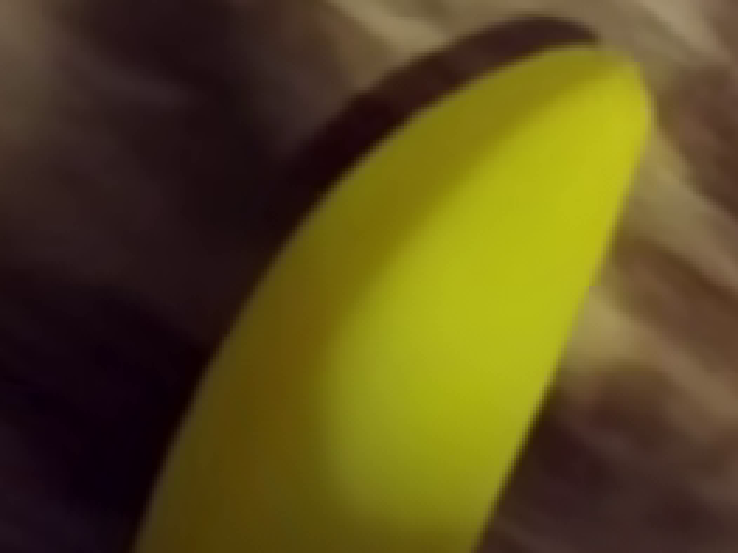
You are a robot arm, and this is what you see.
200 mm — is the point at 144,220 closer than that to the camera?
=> Yes
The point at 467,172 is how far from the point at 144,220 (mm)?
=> The distance is about 36 mm.
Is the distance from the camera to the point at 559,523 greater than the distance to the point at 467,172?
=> Yes
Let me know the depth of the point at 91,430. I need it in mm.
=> About 116 mm from the camera.
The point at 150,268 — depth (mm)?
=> Close to 113 mm.
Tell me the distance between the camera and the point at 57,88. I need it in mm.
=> Maybe 106 mm.
